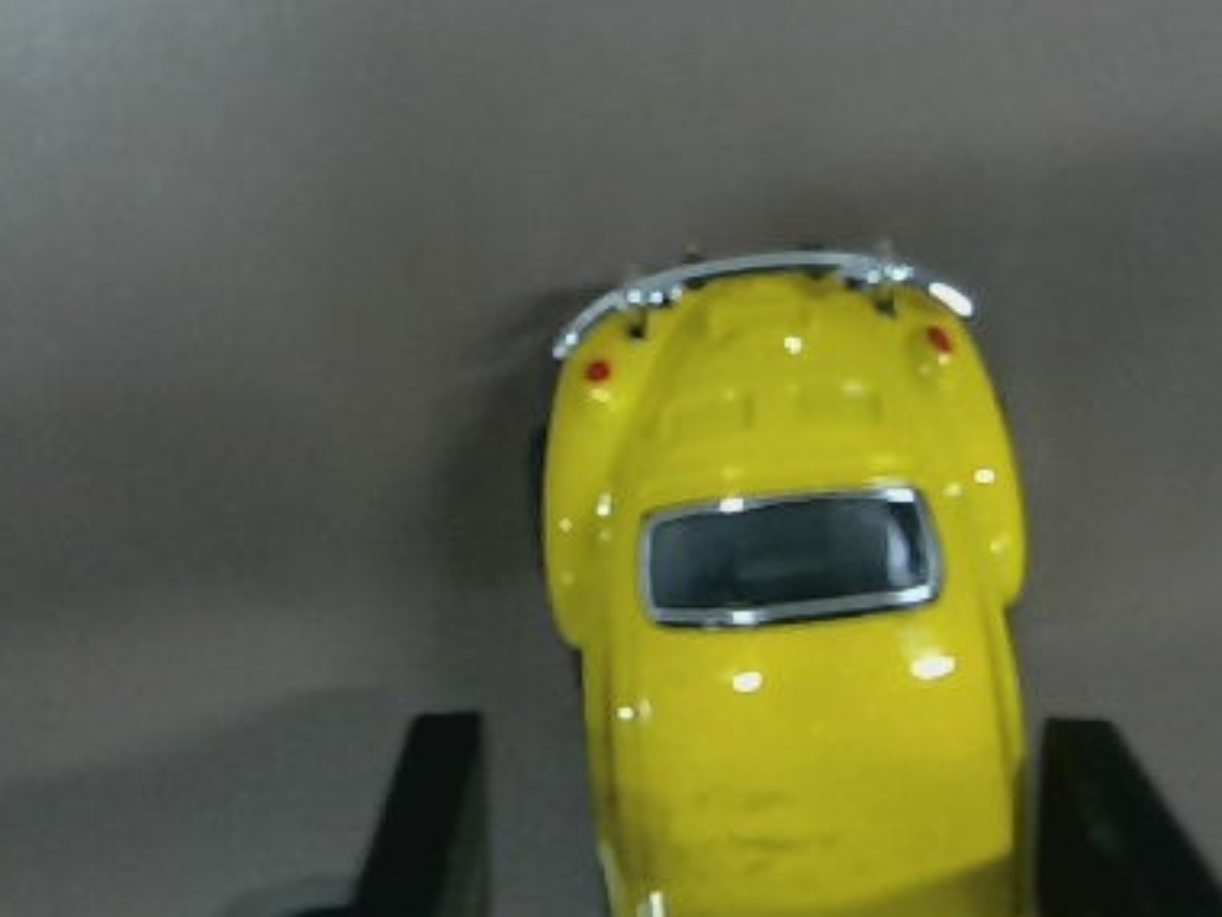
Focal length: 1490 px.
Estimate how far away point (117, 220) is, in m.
0.167
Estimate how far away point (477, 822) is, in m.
0.153
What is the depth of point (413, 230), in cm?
16.6
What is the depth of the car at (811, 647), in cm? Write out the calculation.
True size ≈ 4.1 cm
Endpoints: (580, 661), (1011, 635)
Size in pixels = √((1011 − 580)² + (661 − 635)²) = 432 px
Distance from the camera = focal length × true size ÷ size in pixels = 1490 × 4.1 ÷ 432 = 14.1 cm
